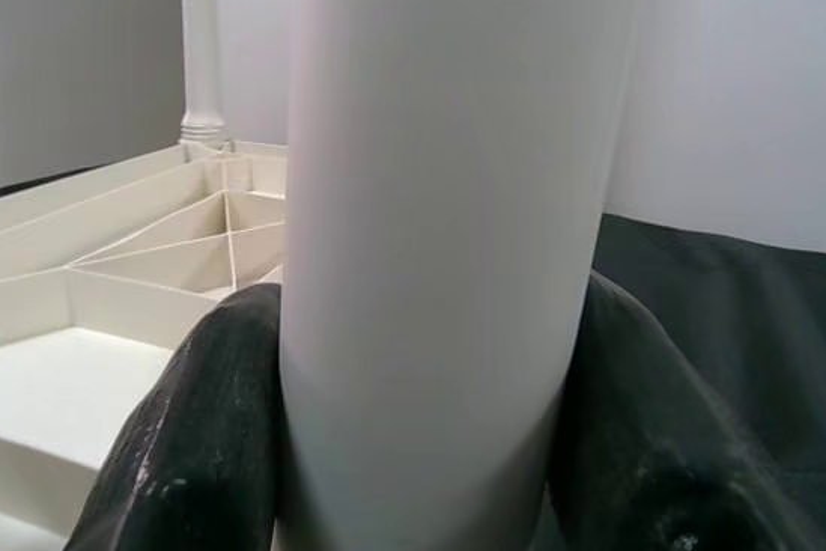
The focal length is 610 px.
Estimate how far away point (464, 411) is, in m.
0.06
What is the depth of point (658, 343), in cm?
6.5
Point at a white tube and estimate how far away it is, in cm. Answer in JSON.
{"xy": [464, 30], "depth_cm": 5.4}
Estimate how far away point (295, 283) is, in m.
0.07
